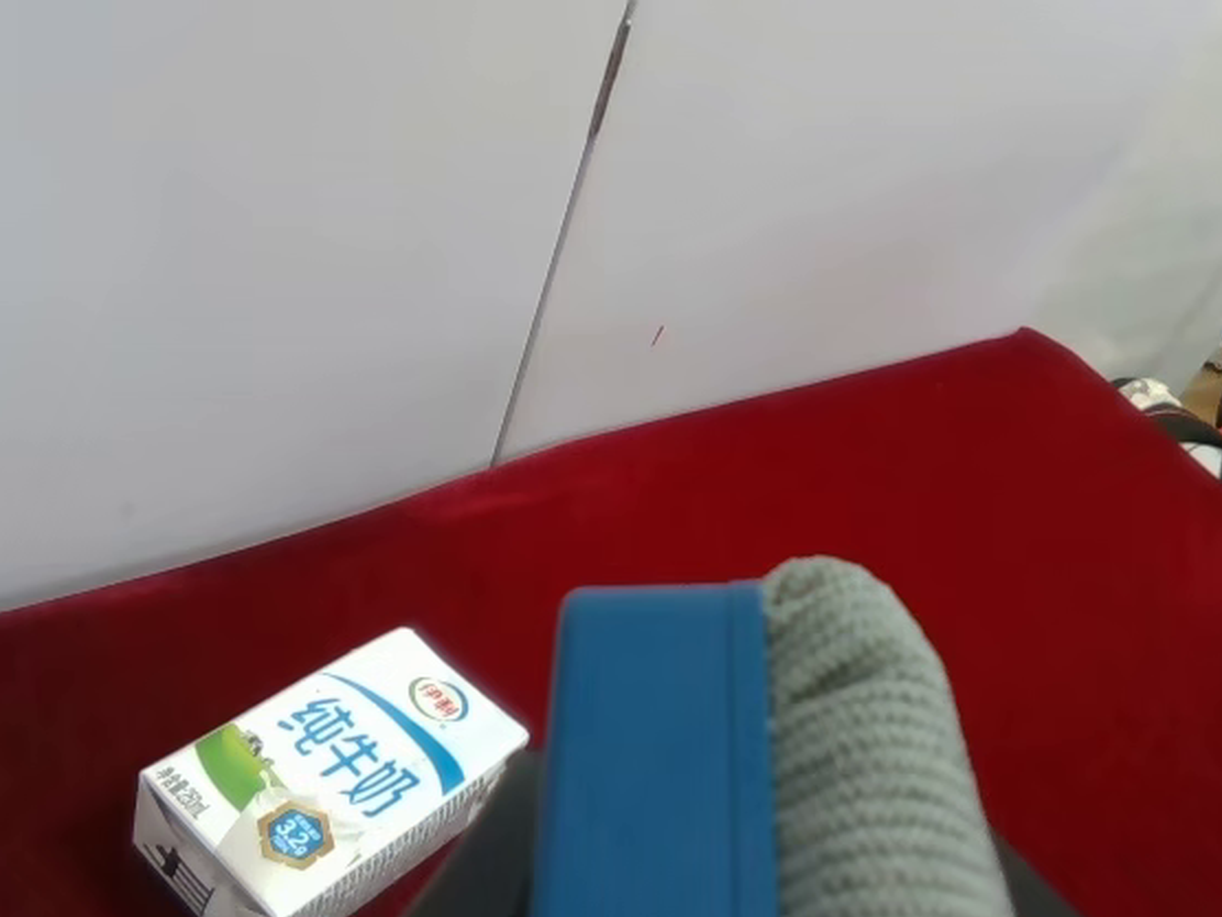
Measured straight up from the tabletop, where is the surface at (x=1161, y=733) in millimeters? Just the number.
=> 0
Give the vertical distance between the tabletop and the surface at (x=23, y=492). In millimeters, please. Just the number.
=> 40
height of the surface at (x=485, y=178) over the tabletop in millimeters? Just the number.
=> 144
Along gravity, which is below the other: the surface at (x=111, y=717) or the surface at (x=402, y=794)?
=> surface at (x=111, y=717)
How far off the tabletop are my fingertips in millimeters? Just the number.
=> 301
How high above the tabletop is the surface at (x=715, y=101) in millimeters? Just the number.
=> 169
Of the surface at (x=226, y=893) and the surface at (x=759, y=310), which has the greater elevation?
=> surface at (x=759, y=310)
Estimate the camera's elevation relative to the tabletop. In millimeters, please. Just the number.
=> 396
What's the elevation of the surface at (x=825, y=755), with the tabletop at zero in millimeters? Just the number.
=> 334
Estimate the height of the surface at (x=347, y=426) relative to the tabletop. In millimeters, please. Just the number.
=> 38
